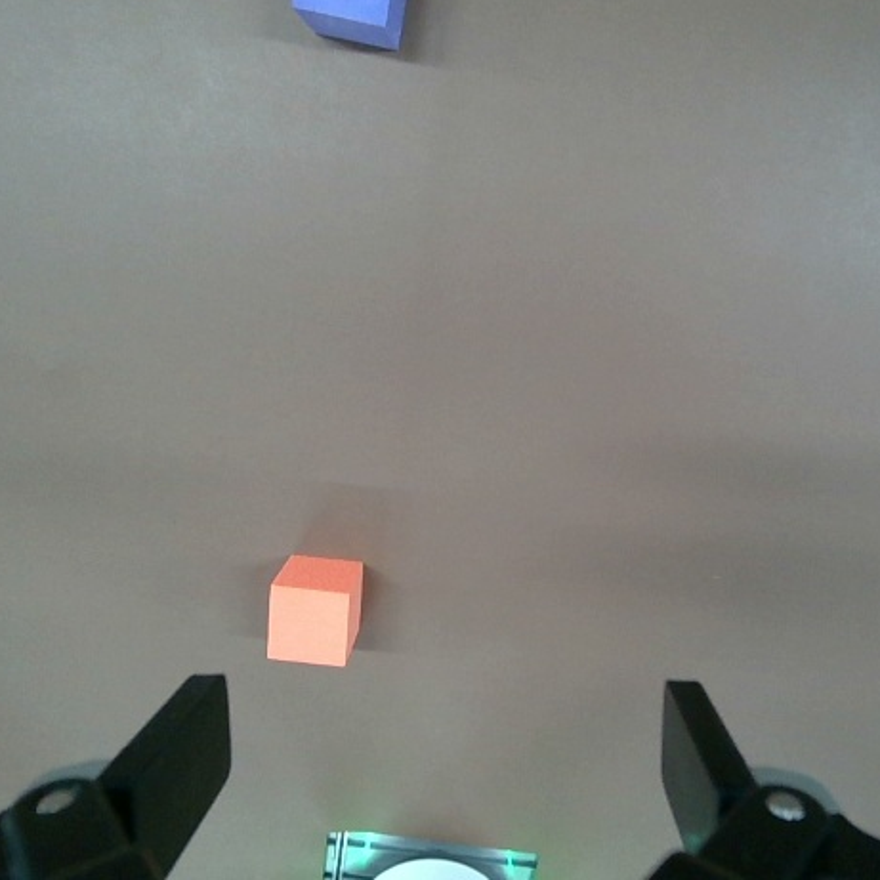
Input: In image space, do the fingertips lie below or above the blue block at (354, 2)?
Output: Below.
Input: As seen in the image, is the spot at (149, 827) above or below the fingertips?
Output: Below.
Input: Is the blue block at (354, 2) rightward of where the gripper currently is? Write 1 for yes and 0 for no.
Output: 0
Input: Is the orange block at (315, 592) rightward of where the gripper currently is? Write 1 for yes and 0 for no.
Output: 0
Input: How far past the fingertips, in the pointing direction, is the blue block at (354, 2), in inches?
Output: 12.8 inches.
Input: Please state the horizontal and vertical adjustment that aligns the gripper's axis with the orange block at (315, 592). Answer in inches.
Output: Left 5.0 inches / down 4.4 inches.
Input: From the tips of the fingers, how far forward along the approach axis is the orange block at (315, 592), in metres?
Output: 0.385 metres.
